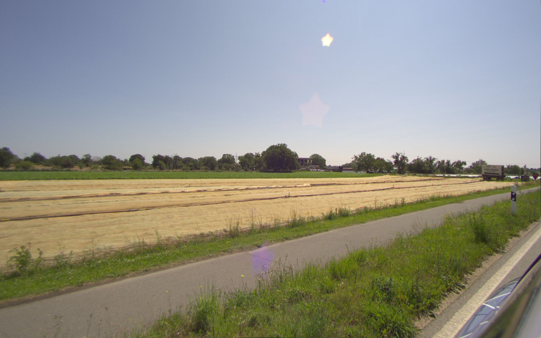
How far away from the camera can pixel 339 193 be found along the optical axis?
26536 millimetres

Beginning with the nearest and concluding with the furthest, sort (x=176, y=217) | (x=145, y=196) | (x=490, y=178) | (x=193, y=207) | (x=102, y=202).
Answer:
(x=176, y=217), (x=193, y=207), (x=102, y=202), (x=145, y=196), (x=490, y=178)

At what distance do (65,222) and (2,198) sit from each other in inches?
556

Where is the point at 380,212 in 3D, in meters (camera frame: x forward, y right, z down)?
(12.82, 5.21, 2.06)

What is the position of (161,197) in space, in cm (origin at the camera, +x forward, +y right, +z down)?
(2208, -829, 238)

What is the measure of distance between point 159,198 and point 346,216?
14.2 metres

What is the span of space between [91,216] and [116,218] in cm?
175

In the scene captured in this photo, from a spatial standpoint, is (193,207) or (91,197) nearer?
(193,207)

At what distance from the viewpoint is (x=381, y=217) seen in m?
11.6

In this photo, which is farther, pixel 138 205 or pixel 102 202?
pixel 102 202

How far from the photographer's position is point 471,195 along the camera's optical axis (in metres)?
21.2

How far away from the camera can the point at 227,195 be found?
2494cm

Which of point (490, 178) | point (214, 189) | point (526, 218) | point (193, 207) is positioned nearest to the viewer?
point (526, 218)

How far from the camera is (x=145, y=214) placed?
552 inches

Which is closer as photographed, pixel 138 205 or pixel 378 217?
pixel 378 217

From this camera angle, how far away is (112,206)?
1702cm

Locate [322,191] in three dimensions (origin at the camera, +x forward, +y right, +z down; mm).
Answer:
(27743, 5499, 2473)

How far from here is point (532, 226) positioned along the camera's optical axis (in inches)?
292

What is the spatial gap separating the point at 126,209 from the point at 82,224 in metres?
5.18

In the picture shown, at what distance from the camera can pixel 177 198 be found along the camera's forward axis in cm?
2139

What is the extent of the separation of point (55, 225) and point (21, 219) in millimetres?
3425

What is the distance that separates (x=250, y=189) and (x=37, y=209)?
67.1 ft

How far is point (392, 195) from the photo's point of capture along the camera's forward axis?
2442 centimetres
